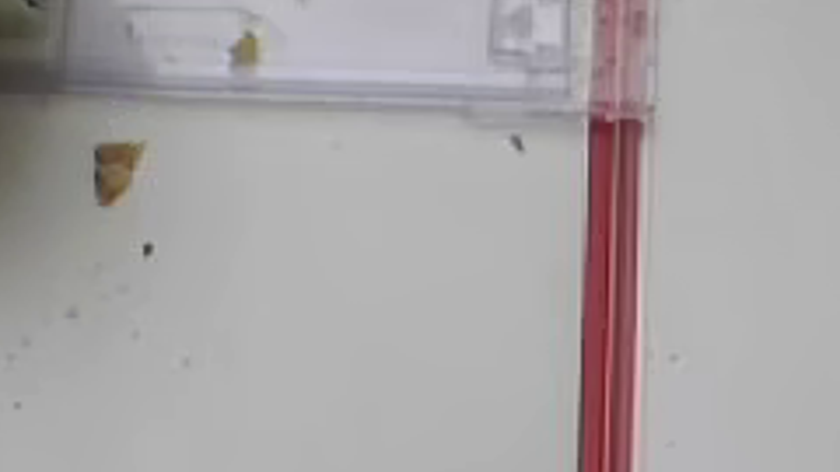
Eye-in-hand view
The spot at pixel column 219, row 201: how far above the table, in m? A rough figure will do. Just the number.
0.00
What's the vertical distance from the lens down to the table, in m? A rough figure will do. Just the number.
0.32
